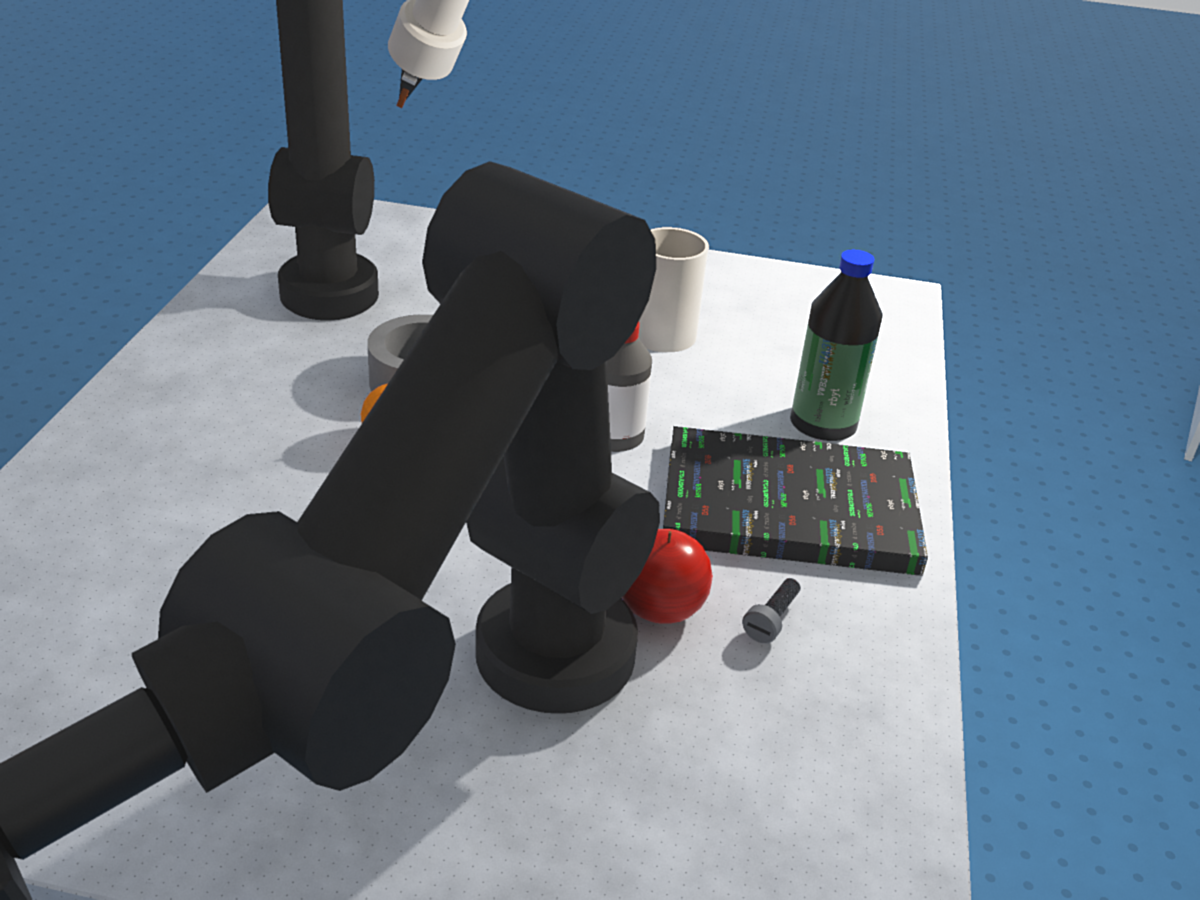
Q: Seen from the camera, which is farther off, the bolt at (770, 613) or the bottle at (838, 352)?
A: Of the bolt at (770, 613) and the bottle at (838, 352), the one farther from the camera is the bottle.
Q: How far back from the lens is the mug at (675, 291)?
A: The range from the camera to the mug at (675, 291) is 1.310 m.
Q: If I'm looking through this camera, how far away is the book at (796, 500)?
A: The distance between the lens and the book at (796, 500) is 1.121 m.
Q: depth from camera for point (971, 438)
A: The camera sees point (971, 438) at a depth of 2.463 m.
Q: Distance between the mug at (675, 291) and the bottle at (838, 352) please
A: The straight-line distance between the mug at (675, 291) and the bottle at (838, 352) is 0.209 m.
